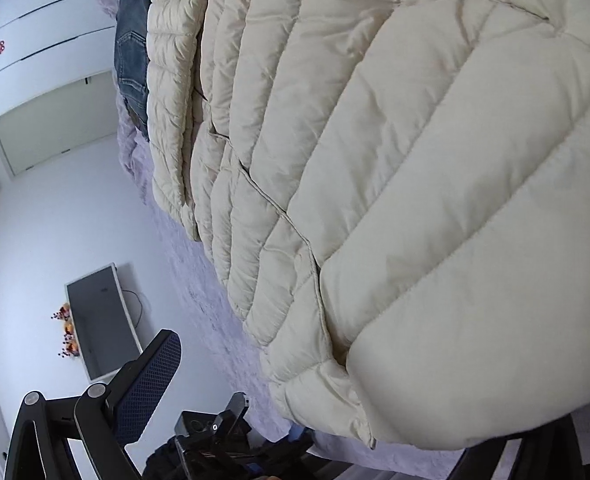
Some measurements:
Estimate the camera's range to the jacket near <433, 175>. Reply in plain English. Answer: Depth: 7.7 cm.
How far into the scene is the dark screen near <98, 316>, counting from the camera? Reply in plain English. Answer: Its depth is about 128.9 cm.
Say which is more distant from the camera: the point at <234, 120> or the point at <391, 47>. Reply in plain English. Answer: The point at <234, 120>, it's more distant.
Find the distance between the point at <73, 229> and the camera. Reply in plain English. Answer: The depth is 154.8 cm.
Which is nearer to the camera, would you say: the point at <224, 50> or the point at <460, 436>? Reply in plain English. Answer: That's the point at <460, 436>.
Compute the depth of the point at <355, 84> in camera coordinates. Reply in plain English. Answer: Depth: 8.7 cm.
